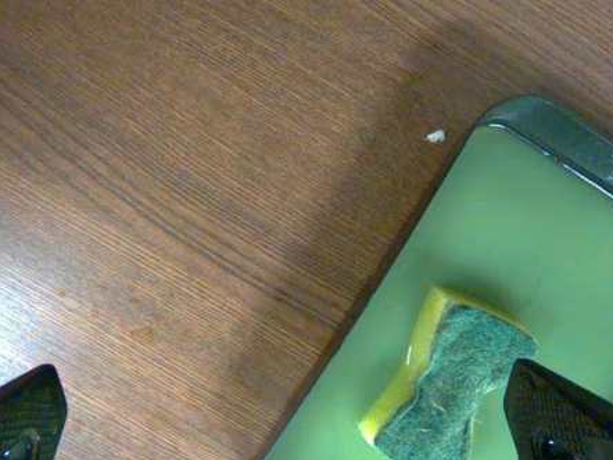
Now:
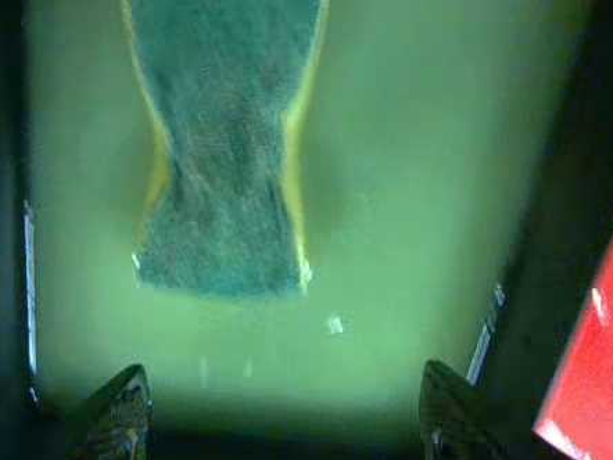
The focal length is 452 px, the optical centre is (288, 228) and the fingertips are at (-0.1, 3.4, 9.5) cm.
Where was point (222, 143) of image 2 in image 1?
[457, 394]
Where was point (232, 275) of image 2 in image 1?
out of view
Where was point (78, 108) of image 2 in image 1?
[369, 331]
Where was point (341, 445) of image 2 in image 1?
out of view
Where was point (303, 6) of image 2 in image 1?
[527, 346]
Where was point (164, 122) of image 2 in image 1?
[431, 370]
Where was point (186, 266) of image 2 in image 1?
[406, 451]
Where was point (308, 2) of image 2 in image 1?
[530, 345]
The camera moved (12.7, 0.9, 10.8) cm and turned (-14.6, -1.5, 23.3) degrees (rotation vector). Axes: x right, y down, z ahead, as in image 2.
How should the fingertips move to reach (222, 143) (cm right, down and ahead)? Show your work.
In image 1: (457, 394)
Lens distortion: small
Corrected for the turn = (457, 394) rotated by (14.6, 1.5, -23.3) degrees = (492, 197)
Shift in x = 492 - 222 = 270 px
Pixels from centre = 492 - 288 = 204 px
Depth = (focal length * move right - pixels from centre * move ahead) / shift = (452 * 12.7 - 204 * 10.8) / 270 = (5740.4 - 2203.2) / 270 = 3537.2 / 270 = 13.1 cm
Right of the camera = (x - centre x) * depth / focal length = (222 - 288) * 13.1 / 452 = -1.9 cm
Down from the camera = (y - centre y) * depth / focal length = (143 - 228) * 13.1 / 452 = -2.5 cm
Offset = (right, down, depth) - fingertips = (-1.9, -2.5, 13.1) - (-0.1, 3.4, 9.5) = (-1.8, -5.9, 3.6) cm
Between the fingers? no
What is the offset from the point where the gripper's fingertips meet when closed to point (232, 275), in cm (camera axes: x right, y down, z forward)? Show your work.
In image 1: out of view, so can't triangulate
Estimated depth ≈ 14.0 cm
Right of the camera = (x - centre x) * depth / focal length = (232 - 288) * 14.0 / 452 = -1.7 cm
Down from the camera = (y - centre y) * depth / focal length = (275 - 228) * 14.0 / 452 = 1.5 cm
Offset = (right, down, depth) - fingertips = (-1.7, 1.5, 14.0) - (-0.1, 3.4, 9.5) = (-1.6, -1.9, 4.5) cm
Between the fingers? no
